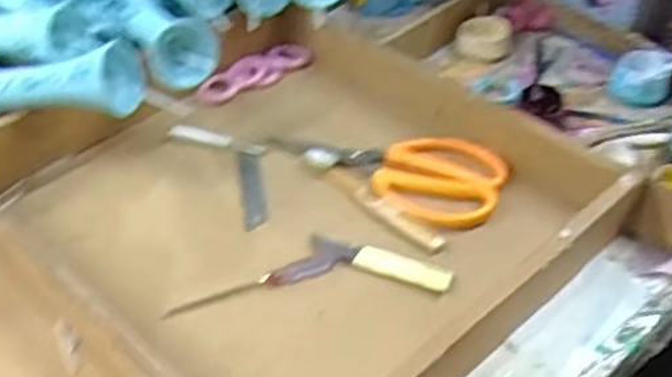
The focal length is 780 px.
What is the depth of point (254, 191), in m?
0.60
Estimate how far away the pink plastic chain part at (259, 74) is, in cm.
70.5
